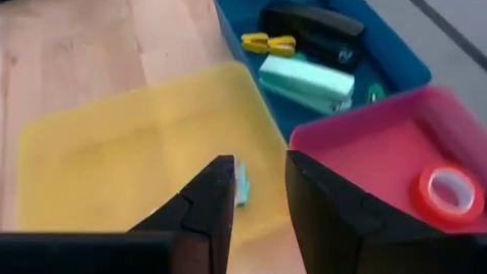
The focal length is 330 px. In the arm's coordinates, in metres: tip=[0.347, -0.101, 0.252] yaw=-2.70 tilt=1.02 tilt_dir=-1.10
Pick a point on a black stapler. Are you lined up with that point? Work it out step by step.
Black stapler: pixel (313, 21)
Where the gripper would land if lowered vertically: below the picture
Gap right in the picture ≈ 0.093 m
Gap up in the picture ≈ 0.301 m
Picture right, in the arm's axes = (cos(yaw), sin(yaw)) = (cos(-2.70), sin(-2.70)) = (-0.904, -0.427)
Picture up, in the arm's axes = (-sin(yaw), cos(yaw)) = (0.427, -0.904)
Move = gap right · picture right + gap up · picture up = 0.093 · (-0.904, -0.427) + 0.301 · (0.427, -0.904) = (0.044, -0.312) m
New position = tip + move = (0.347, -0.101) + (0.044, -0.312) = (0.391, -0.413) m
Distance to move = √(0.044² + (-0.312)²) = 0.315 m
Lined up (within 0.02 m)? 0.315 ≥ 0.02, so no
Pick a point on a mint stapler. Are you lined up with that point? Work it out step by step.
Mint stapler: pixel (308, 83)
Where the gripper would land if lowered vertically: below the picture
Gap right in the picture ≈ 0.074 m
Gap up in the picture ≈ 0.208 m
Picture right, in the arm's axes = (cos(yaw), sin(yaw)) = (cos(-2.70), sin(-2.70)) = (-0.904, -0.427)
Picture up, in the arm's axes = (-sin(yaw), cos(yaw)) = (0.427, -0.904)
Move = gap right · picture right + gap up · picture up = 0.074 · (-0.904, -0.427) + 0.208 · (0.427, -0.904) = (0.022, -0.220) m
New position = tip + move = (0.347, -0.101) + (0.022, -0.220) = (0.369, -0.321) m
Distance to move = √(0.022² + (-0.220)²) = 0.221 m
Lined up (within 0.02 m)? 0.221 ≥ 0.02, so no
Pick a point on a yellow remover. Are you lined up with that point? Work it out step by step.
Yellow remover: pixel (273, 45)
Where the gripper would land if lowered vertically: below the picture
Gap right in the picture ≈ 0.043 m
Gap up in the picture ≈ 0.298 m
Picture right, in the arm's axes = (cos(yaw), sin(yaw)) = (cos(-2.70), sin(-2.70)) = (-0.904, -0.427)
Picture up, in the arm's axes = (-sin(yaw), cos(yaw)) = (0.427, -0.904)
Move = gap right · picture right + gap up · picture up = 0.043 · (-0.904, -0.427) + 0.298 · (0.427, -0.904) = (0.088, -0.288) m
New position = tip + move = (0.347, -0.101) + (0.088, -0.288) = (0.435, -0.389) m
Distance to move = √(0.088² + (-0.288)²) = 0.301 m
Lined up (within 0.02 m)? 0.301 ≥ 0.02, so no
